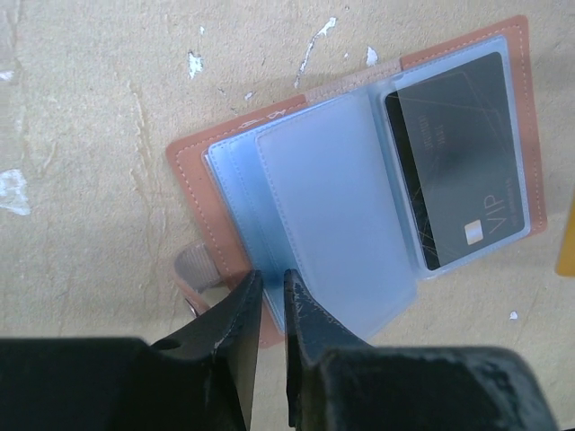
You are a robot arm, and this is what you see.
[request] If a tag for the gripper must sit beside it facing the black credit card at 457,171, should it go on the gripper's right or left side?
[reply] Right.
[request] Relative to the holder at 193,180, is steering to the left a move toward or away from it?
[reply] Toward.
[request] Suppose a robot drags the holder at 193,180 a little to the right. Relative to the image, is that away from the centre or toward the centre?
[reply] Toward the centre.
[request] Which thirds line could the black credit card at 457,171 reach without crossing the centre of the frame: left or right?
[reply] Right.
